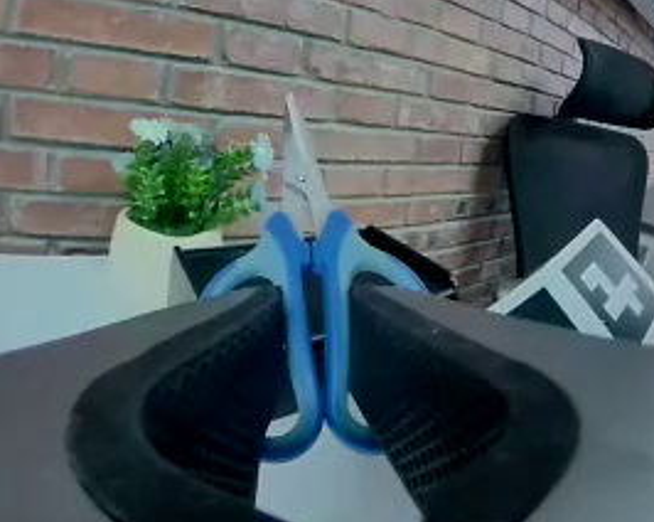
Operator: Judging by depth only, is the surface at (217, 237) nearer to the viewer than the surface at (588, 291)?
Robot: No.
Operator: Straight-line distance, the surface at (387, 3) to the surface at (183, 136) (cm)?
Robot: Approximately 37.8 centimeters.
Operator: Check if the surface at (431, 176) is closer to camera than the surface at (387, 3).
Robot: No.
Operator: What's the distance to the surface at (274, 62) from the camera position (cm)?
Robot: Approximately 43.7 centimeters.
Operator: Roughly how far is the surface at (274, 62) from the surface at (217, 237) in the actual scene (cm)?
Robot: Approximately 24.3 centimeters.
Operator: Measure how far the surface at (588, 291) and the surface at (431, 176) are from each other. Use cm.
Robot: Approximately 55.9 centimeters.
Operator: At what distance from the camera does the surface at (409, 183) appear (cm)?
Robot: Approximately 66.9 centimeters.
